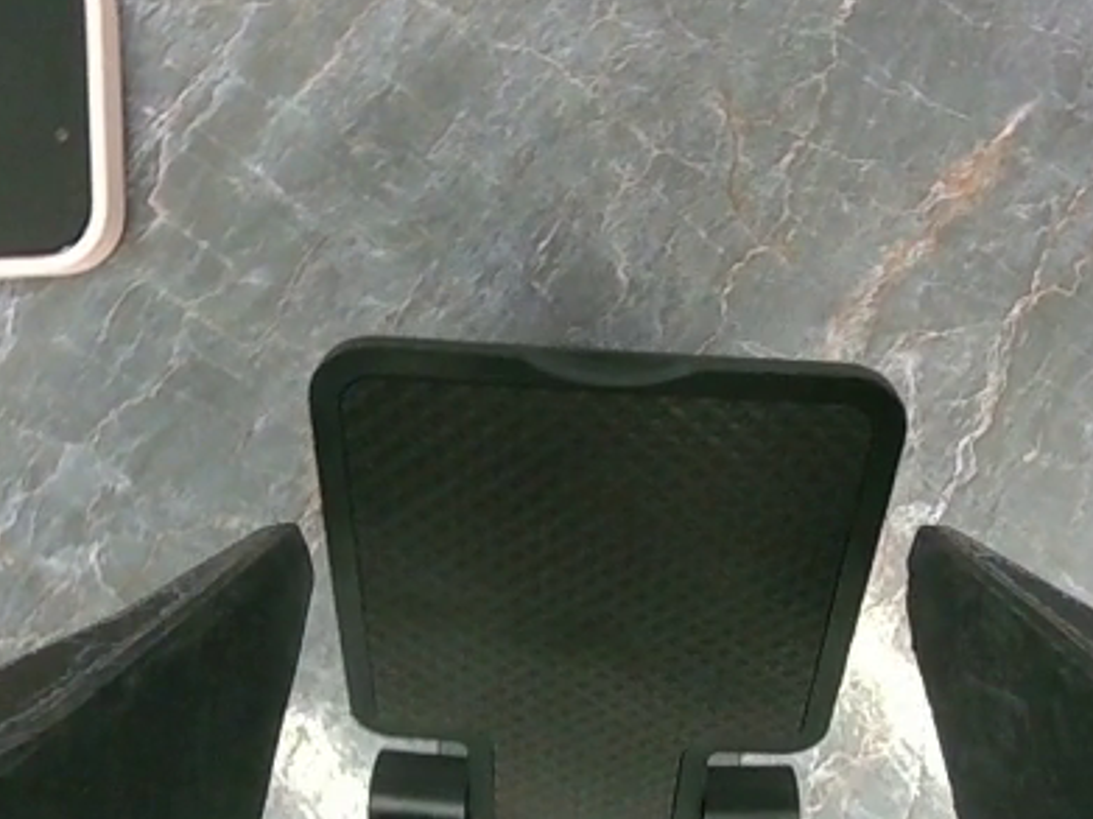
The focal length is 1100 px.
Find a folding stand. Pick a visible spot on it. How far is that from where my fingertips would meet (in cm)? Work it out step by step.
Where the fingertips would meet: at (607, 552), depth ~ 14.9 cm
Folding stand: at (599, 557), depth ~ 13.6 cm
Ahead = object depth - fingertip depth = 13.6 - 14.9 = -1.3 cm
Right of the fingertips ~ -0.1 cm
Down from the fingertips ~ -0.1 cm
Straight-line distance = sqrt(ahead**2 + right**2 + down**2) = sqrt((-1.3)**2 + (-0.1)**2 + (-0.1)**2) = 1.3 cm
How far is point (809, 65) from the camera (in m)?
0.259
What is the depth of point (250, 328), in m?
0.257
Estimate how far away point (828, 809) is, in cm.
26.0
